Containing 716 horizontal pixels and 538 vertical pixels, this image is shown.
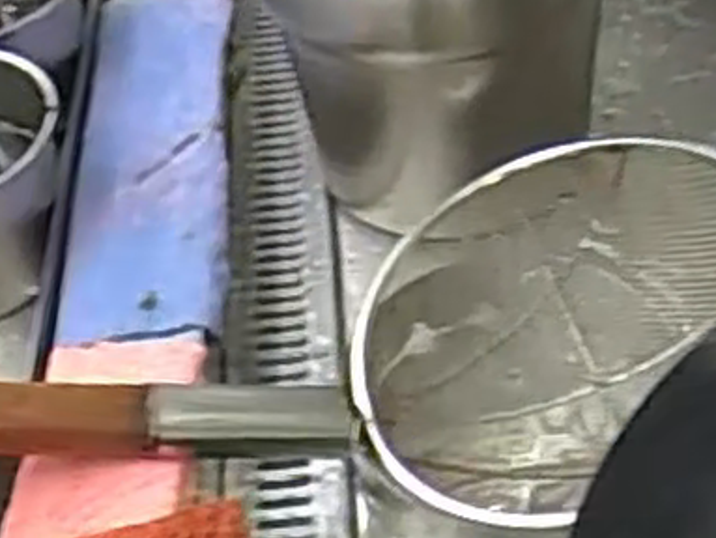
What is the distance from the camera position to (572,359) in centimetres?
72.4

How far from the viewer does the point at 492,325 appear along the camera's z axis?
0.768m

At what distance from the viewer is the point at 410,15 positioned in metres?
0.717

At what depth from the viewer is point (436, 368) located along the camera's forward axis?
74.4 centimetres

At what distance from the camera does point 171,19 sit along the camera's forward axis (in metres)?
0.962

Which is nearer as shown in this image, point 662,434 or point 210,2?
point 662,434

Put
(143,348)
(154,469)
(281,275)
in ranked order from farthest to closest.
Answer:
(281,275) → (143,348) → (154,469)

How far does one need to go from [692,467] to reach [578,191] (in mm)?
320

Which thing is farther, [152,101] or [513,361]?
[152,101]

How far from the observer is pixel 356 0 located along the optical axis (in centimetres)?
72.3

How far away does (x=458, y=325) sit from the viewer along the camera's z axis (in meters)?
0.786

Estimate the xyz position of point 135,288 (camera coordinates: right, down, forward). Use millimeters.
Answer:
(-127, 11, 752)

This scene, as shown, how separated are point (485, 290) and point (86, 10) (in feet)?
1.199

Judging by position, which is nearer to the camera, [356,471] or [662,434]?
[662,434]

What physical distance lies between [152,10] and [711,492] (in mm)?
645

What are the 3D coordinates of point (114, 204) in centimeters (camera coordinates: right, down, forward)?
(-14.9, -4.0, 80.6)

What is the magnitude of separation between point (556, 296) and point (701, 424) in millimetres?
295

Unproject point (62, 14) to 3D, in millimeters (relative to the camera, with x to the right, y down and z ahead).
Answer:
(-202, -175, 897)

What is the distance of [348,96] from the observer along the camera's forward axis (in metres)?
0.891

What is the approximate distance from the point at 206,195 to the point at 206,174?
0.053ft

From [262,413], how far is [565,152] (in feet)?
0.764

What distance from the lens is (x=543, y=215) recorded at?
0.768 meters

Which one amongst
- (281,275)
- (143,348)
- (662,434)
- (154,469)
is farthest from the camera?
(281,275)
